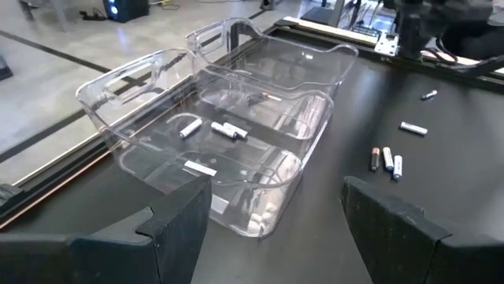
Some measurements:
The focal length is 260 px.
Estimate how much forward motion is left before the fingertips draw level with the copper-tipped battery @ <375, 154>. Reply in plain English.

Around 9.9 inches forward.

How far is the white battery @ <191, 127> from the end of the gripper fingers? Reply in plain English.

I estimate 11.5 inches.

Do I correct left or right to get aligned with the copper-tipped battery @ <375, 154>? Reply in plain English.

I'm going with right.

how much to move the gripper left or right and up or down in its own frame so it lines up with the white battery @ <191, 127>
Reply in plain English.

The in-plane displacement from the gripper axis to the white battery @ <191, 127> amounts to 4.1 inches left and 2.0 inches down.

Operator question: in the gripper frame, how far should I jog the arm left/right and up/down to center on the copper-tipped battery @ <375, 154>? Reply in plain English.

It's 6.6 inches right and 3.4 inches down in the gripper's frame.

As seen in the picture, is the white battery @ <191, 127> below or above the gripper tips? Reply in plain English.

The white battery @ <191, 127> appears above the gripper tips in the picture.

